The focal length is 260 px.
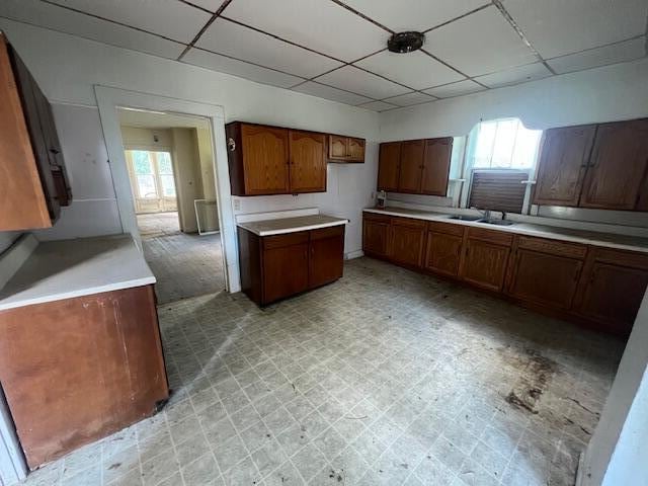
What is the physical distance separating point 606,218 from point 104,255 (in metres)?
4.80

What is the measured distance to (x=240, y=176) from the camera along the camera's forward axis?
9.62 feet

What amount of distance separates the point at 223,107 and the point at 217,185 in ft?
2.84

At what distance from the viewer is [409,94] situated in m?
3.60

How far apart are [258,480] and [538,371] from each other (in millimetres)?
2229

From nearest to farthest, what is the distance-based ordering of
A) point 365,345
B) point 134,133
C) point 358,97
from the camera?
point 365,345
point 358,97
point 134,133

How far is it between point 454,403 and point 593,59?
3341mm

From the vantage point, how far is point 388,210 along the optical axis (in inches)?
180

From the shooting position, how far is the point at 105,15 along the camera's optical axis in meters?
1.81

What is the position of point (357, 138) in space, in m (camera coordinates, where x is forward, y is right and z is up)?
(4.07, 0.53, 1.63)

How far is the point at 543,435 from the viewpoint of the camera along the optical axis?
1601 millimetres

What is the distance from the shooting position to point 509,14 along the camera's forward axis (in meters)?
1.76

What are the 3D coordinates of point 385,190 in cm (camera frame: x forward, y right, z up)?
(481, 113, 96)

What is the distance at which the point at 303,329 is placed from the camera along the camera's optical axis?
8.70 feet

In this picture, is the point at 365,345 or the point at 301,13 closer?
the point at 301,13

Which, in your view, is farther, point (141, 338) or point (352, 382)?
point (352, 382)

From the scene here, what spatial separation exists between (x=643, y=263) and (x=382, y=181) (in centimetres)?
328

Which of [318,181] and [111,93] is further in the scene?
[318,181]

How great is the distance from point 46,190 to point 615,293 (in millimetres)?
4371

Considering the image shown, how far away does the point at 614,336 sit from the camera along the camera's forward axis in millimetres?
2566

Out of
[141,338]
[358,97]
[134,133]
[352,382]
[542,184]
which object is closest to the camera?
[141,338]

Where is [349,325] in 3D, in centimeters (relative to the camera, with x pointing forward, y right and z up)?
(273, 27, -86)

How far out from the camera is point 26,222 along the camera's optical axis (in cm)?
120
